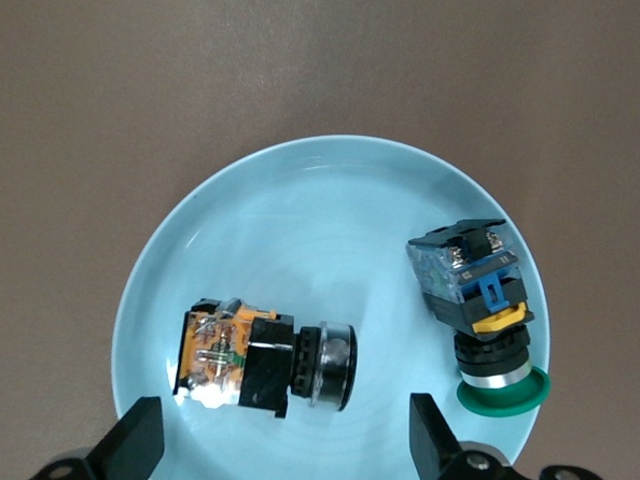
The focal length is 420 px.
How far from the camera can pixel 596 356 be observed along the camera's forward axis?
0.211m

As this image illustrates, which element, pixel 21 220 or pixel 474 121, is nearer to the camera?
pixel 21 220

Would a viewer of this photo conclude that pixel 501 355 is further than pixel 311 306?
No

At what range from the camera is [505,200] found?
201 millimetres

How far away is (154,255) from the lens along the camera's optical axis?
16.3 cm

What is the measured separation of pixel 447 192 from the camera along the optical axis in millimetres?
181

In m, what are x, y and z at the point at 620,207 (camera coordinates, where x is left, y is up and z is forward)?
(-0.150, 0.016, 0.209)

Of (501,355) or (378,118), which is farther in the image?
(378,118)

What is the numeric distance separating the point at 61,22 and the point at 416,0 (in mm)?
152

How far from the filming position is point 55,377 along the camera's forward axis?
17.5cm

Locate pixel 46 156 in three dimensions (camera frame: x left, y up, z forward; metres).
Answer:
(0.113, 0.035, 0.171)

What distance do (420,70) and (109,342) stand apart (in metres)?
0.184

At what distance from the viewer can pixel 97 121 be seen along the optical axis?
173 millimetres

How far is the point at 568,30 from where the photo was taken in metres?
0.201

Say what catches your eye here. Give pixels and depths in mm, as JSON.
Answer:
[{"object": "orange switch", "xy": [236, 358], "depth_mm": 154}, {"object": "green cap", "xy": [508, 397], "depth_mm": 171}, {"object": "blue plate", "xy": [322, 231], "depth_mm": 186}]

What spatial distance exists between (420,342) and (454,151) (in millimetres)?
91

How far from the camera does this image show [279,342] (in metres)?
0.154

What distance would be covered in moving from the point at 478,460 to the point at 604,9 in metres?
0.217
